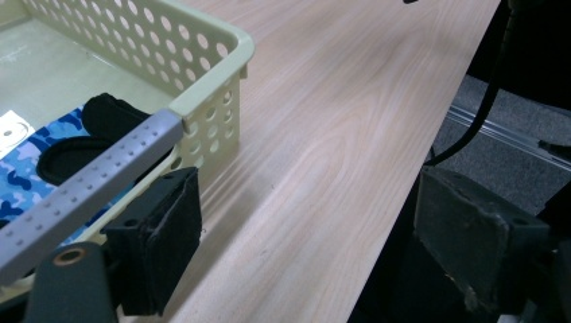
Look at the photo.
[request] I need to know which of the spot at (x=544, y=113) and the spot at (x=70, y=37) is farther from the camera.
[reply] The spot at (x=544, y=113)
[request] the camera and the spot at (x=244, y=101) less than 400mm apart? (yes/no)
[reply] Yes
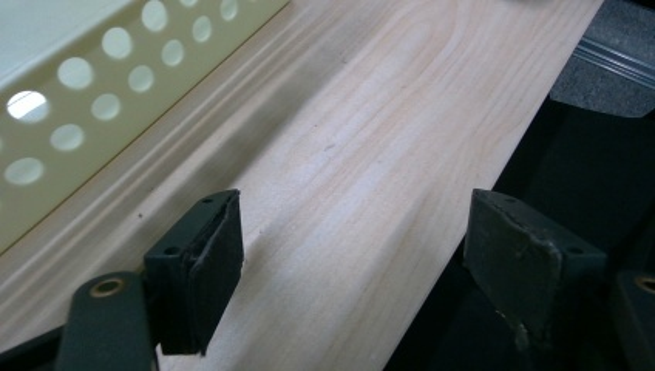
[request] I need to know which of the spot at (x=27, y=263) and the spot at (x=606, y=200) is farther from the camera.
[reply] The spot at (x=606, y=200)
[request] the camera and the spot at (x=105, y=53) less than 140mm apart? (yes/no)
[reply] Yes
